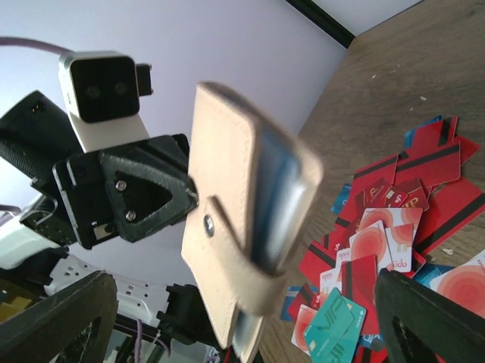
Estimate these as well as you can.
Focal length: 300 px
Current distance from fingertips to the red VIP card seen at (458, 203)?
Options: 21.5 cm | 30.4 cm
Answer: 30.4 cm
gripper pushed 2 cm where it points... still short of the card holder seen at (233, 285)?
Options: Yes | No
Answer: No
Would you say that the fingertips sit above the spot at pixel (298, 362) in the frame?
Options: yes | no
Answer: yes
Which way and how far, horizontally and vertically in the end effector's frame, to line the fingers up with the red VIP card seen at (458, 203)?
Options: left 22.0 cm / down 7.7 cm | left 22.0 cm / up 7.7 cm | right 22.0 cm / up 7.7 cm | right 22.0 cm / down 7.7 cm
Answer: right 22.0 cm / down 7.7 cm
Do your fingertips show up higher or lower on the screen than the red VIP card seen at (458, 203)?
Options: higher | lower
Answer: lower
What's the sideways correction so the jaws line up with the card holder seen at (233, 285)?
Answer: Left 0.5 cm.
